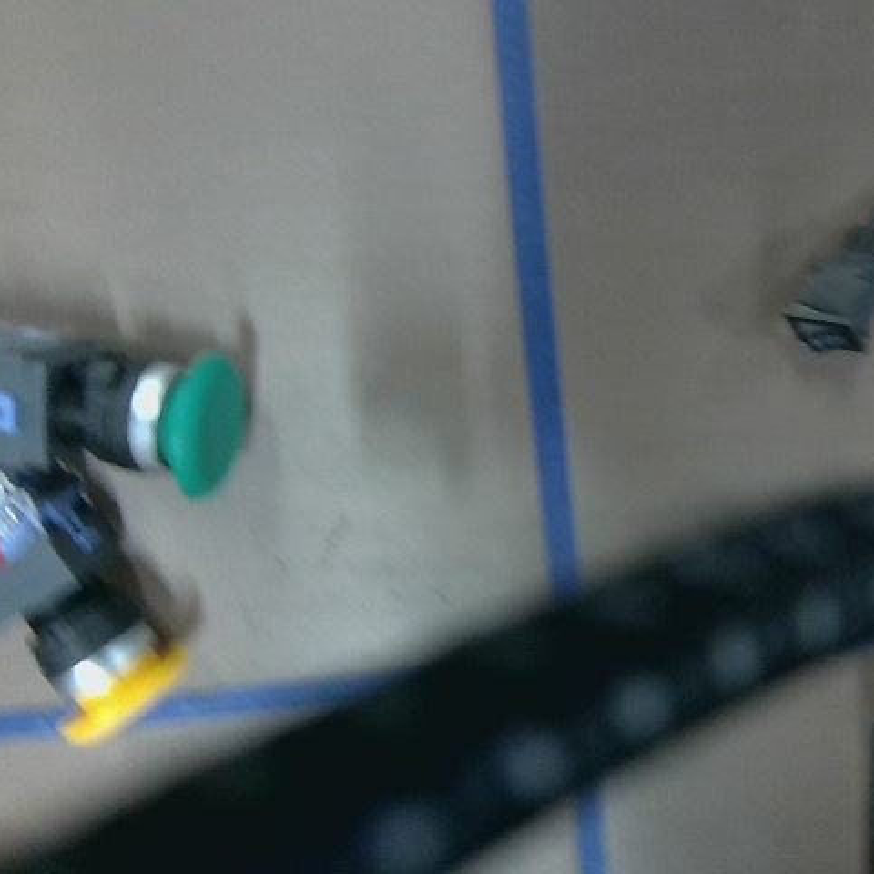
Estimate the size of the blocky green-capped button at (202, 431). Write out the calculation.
Real size ~ 3.7 cm
Opposite edges: (202, 354), (202, 496)
Apparent size = 496 - 354 = 142 px
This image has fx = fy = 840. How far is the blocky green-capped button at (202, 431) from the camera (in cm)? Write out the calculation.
Distance = focal length * real size / apparent size = 840 * 3.7 / 142 = 21.9 cm
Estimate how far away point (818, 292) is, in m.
0.240
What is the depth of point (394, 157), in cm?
23.9
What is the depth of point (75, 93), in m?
0.229
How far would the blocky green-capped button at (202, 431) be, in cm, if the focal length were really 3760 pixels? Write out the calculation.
Distance = focal length * real size / apparent size = 3760 * 3.7 / 142 = 98.0 cm
